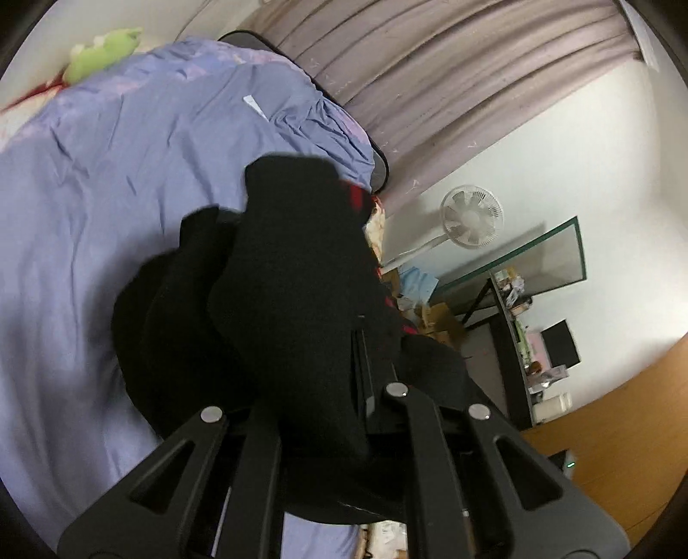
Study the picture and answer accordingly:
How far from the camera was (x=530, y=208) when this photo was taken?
1.24m

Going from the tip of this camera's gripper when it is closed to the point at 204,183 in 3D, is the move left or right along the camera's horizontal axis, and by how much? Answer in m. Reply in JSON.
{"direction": "left", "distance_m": 0.226}

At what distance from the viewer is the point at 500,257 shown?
153.2 centimetres

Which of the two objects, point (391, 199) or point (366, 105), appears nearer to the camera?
point (366, 105)

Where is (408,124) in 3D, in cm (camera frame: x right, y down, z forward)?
(30.8, -71.6, 106.9)

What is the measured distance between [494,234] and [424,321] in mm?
719

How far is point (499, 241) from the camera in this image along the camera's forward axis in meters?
1.45

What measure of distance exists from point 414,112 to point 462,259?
0.97m

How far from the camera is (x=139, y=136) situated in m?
0.28

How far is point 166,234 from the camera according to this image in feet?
0.91

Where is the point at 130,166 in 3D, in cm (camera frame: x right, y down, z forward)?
(-29.0, -15.1, 25.1)

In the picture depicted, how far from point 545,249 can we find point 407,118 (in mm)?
1233

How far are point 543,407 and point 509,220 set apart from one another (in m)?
1.06

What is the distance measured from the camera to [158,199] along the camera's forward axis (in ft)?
0.92

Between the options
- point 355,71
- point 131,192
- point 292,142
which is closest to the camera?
point 131,192

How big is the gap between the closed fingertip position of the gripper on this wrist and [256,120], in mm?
658

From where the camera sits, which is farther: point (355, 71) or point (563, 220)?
point (563, 220)

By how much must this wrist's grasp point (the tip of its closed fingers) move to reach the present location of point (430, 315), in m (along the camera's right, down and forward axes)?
(0.568, 0.214, 1.515)

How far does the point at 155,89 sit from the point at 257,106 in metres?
0.36

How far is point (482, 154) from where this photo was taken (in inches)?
42.86

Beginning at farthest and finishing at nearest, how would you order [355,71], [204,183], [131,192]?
[355,71]
[204,183]
[131,192]

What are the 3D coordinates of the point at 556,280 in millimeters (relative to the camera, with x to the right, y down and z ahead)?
(1622, 24, 1538)

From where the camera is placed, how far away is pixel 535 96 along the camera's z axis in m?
0.79

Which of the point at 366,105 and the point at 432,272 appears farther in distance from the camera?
the point at 432,272

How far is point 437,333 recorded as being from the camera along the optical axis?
5.212 ft

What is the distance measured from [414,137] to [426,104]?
18.5 cm

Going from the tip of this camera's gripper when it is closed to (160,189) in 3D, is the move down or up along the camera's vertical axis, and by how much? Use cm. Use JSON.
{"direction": "up", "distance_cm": 15.6}
